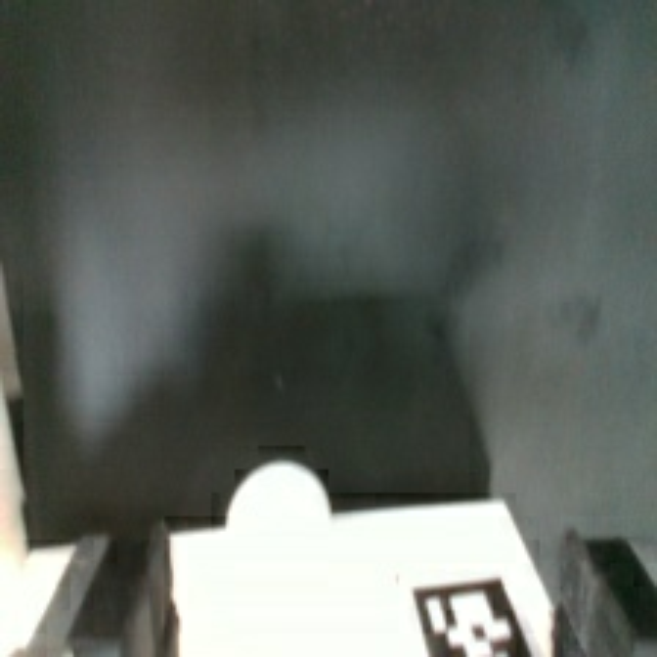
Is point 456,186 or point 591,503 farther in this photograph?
point 591,503

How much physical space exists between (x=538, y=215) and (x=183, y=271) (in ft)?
0.267

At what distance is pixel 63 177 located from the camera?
9.5 centimetres

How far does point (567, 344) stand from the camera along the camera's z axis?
0.382ft

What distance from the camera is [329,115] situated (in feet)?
0.324

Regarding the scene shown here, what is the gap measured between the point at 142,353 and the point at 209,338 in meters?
0.015

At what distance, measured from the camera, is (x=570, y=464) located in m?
0.124

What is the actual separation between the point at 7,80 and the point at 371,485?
93mm

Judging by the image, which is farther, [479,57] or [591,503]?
[591,503]

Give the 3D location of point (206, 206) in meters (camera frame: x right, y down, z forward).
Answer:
(-0.027, -0.014, 0.100)

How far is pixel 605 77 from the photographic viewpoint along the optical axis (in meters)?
0.104

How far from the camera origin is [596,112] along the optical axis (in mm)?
105

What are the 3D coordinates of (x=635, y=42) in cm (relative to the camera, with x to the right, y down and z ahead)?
(6.7, -3.5, 10.3)

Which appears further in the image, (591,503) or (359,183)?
(591,503)

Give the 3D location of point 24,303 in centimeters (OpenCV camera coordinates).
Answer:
(-6.6, -0.2, 9.9)

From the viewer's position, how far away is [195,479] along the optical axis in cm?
11.2

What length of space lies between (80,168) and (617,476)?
139 mm

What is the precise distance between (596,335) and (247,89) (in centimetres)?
9.1

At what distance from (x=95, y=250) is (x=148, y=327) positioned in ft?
0.045

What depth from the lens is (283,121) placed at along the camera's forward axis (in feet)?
0.321

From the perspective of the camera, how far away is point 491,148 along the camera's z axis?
0.341 feet
